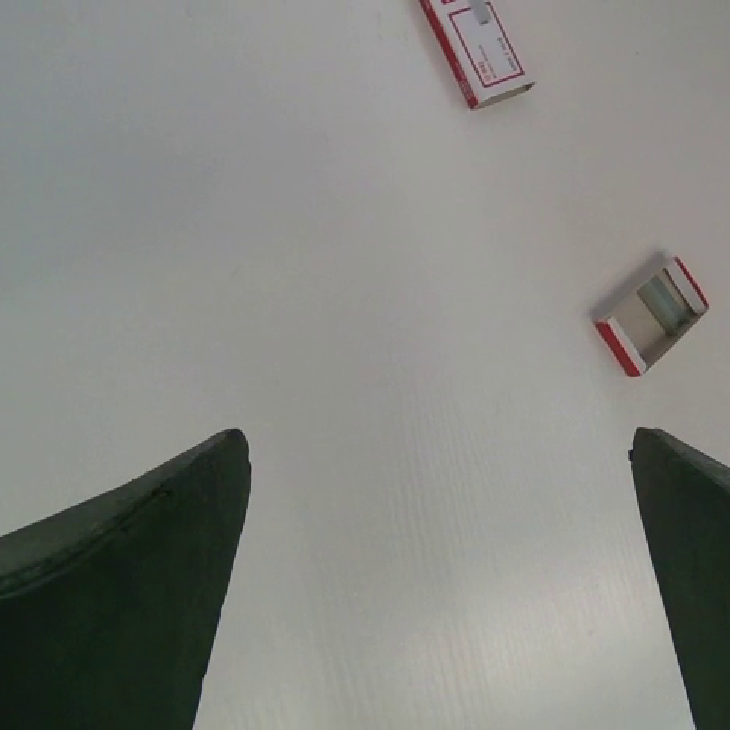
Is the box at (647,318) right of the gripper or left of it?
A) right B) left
A
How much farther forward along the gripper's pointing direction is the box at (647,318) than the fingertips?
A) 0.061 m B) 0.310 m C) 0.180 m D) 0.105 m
C
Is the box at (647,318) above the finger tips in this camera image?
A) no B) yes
B
